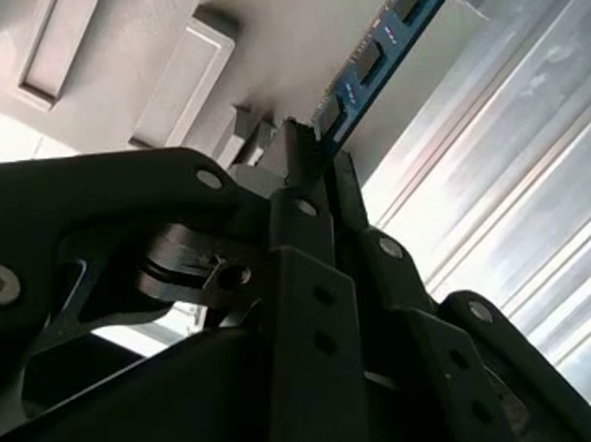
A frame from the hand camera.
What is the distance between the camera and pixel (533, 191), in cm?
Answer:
About 26.9 cm from the camera.
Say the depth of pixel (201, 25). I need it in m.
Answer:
It's roughly 0.214 m from the lens.
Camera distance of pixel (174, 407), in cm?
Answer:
About 7.4 cm from the camera.
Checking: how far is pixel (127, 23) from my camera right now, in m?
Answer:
I'd say 0.224 m.
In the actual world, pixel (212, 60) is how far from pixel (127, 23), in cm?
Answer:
Around 3.4 cm.
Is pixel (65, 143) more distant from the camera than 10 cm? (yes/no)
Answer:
yes
